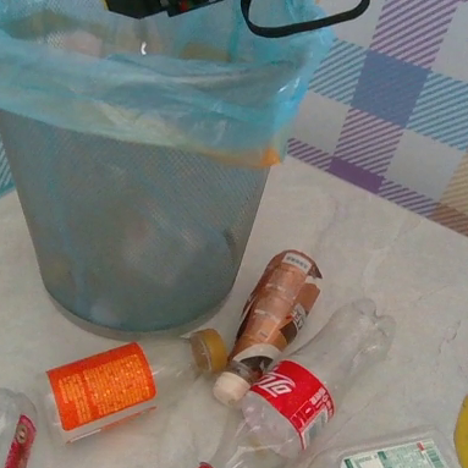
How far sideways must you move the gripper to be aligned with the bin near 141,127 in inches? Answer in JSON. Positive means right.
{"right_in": -1.6}

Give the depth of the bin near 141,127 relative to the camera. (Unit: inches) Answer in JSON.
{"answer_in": 10.4}

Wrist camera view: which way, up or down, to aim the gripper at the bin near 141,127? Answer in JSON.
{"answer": "up"}

